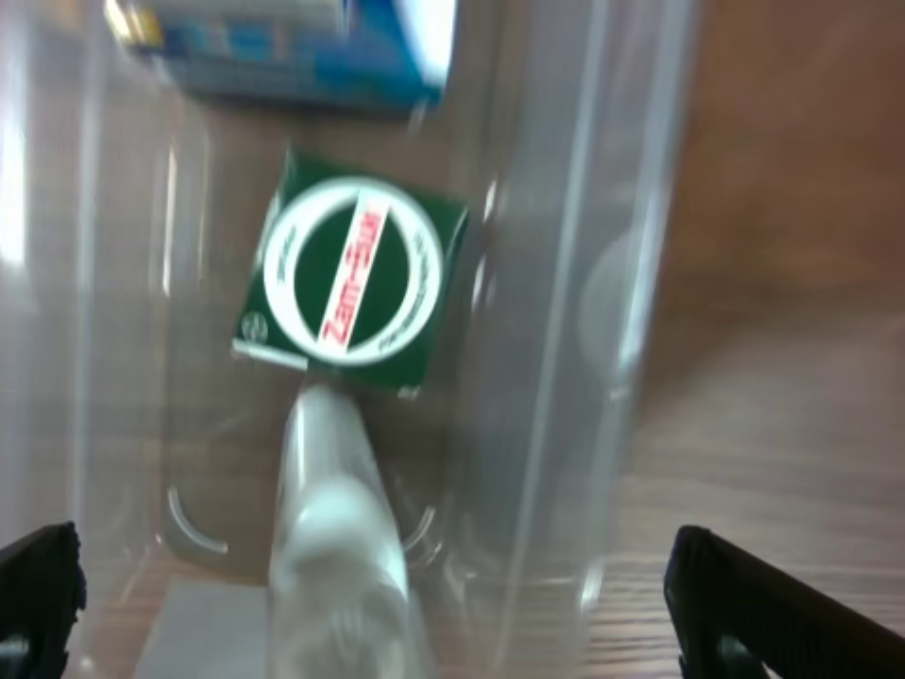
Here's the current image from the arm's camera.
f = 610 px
forward distance from the jaw tips along the gripper's pointing direction to the green box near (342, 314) (centimetres) ... 10.8
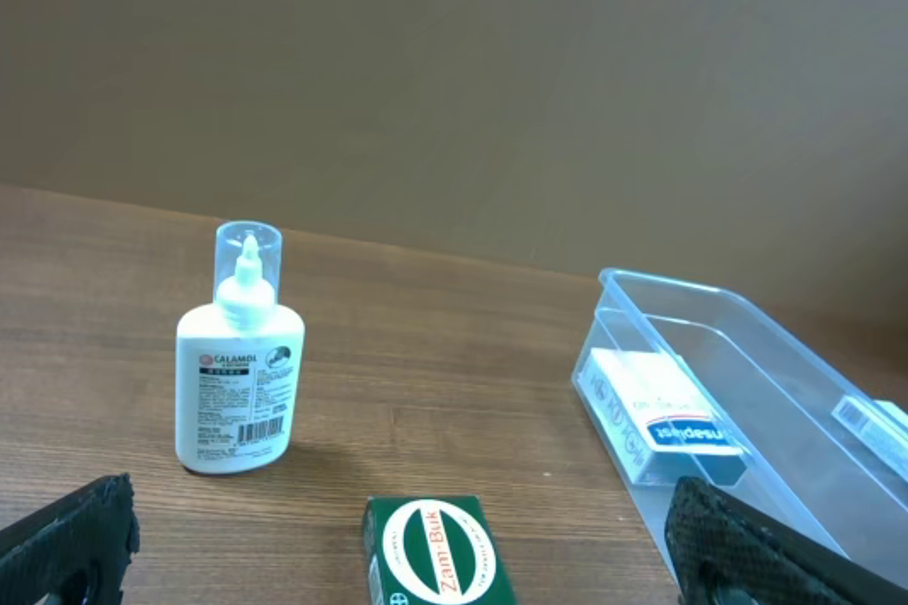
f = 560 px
forward distance from the jaw tips along the gripper's pointing direction to the bottle (centimetres) ... 15.9
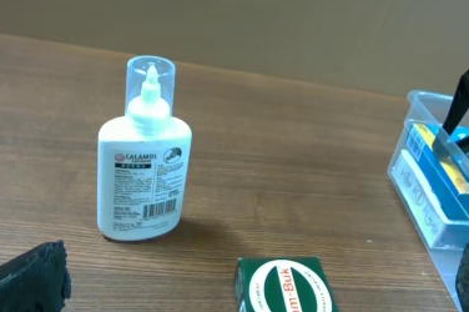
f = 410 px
forward distance from the jaw tips along the gripper's pointing direction to the bottle (centimetres) ... 15.9
